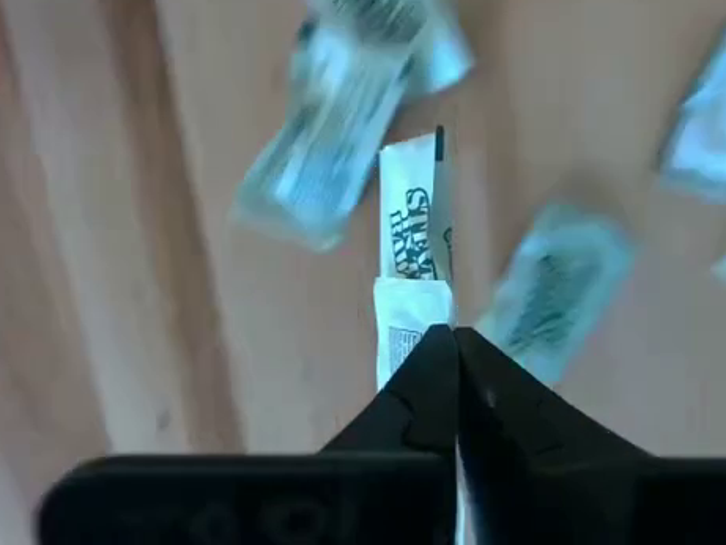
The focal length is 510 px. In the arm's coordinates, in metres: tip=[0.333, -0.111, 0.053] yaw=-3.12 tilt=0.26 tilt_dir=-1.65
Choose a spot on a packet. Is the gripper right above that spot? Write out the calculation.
Packet: at (570, 263)
Going straight down, the gripper lands at: (440, 311)
Gap right in the picture ≈ 0.041 m
Gap up in the picture ≈ 0.015 m
Picture right, in the arm's axes = (cos(yaw), sin(yaw)) = (cos(-3.12), sin(-3.12)) = (-1.000, -0.022)
Picture up, in the arm's axes = (-sin(yaw), cos(yaw)) = (0.022, -1.000)
Move = gap right × picture right + gap up × picture up = 0.041 × (-1.000, -0.022) + 0.015 × (0.022, -1.000) = (-0.041, -0.016) m
Goal = tip + move = (0.333, -0.111) + (-0.041, -0.016) = (0.292, -0.127) m
Distance to move = √((-0.041)² + (-0.016)²) = 0.044 m
Lined up (within 0.02 m)? 0.044 ≥ 0.02, so no
